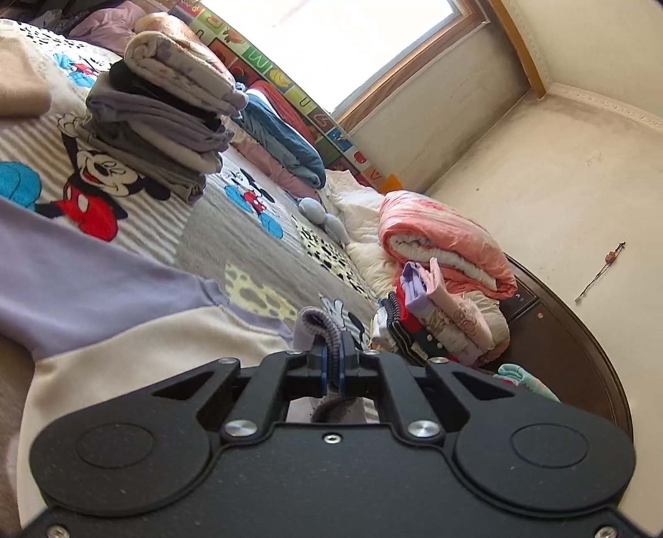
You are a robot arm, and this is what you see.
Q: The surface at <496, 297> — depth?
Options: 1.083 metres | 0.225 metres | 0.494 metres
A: 1.083 metres
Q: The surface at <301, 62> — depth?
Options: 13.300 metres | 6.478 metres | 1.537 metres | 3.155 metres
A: 1.537 metres
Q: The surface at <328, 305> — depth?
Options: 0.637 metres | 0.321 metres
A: 0.637 metres
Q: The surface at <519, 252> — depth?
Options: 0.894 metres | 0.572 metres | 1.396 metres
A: 1.396 metres
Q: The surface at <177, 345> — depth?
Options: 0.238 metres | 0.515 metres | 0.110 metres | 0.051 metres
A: 0.238 metres
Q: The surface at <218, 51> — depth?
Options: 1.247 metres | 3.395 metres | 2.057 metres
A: 1.247 metres
